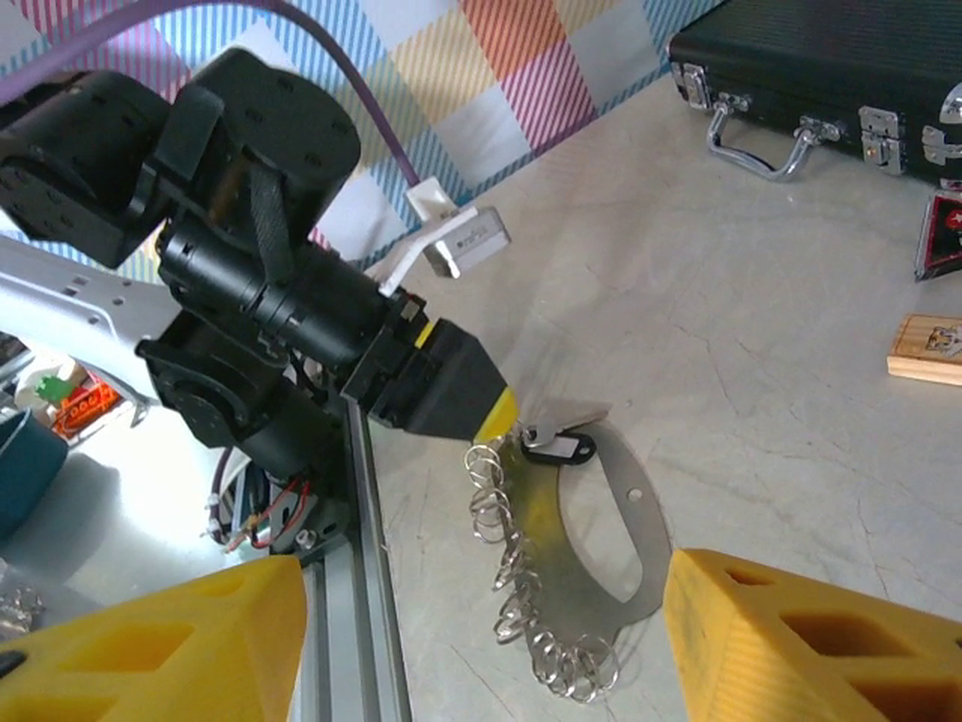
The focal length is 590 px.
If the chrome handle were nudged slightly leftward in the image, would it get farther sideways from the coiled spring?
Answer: no
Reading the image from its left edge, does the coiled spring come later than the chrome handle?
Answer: no
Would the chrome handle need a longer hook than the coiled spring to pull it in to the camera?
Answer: yes
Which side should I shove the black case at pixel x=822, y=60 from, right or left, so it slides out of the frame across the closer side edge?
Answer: left
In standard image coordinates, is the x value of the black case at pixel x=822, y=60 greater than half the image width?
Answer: yes
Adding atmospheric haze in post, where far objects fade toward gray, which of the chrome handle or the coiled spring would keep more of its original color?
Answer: the coiled spring
